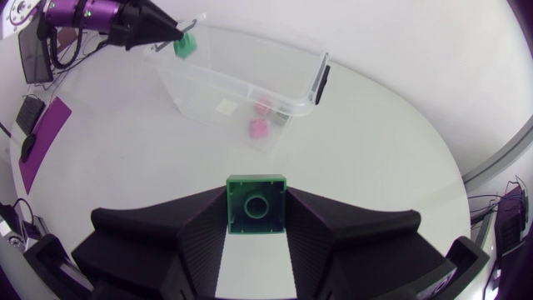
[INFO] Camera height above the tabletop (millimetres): 327
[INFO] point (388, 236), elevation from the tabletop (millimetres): 284
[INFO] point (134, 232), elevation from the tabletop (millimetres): 281
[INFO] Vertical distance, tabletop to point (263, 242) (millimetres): 0
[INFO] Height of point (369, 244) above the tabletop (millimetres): 283
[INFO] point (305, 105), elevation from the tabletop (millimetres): 173
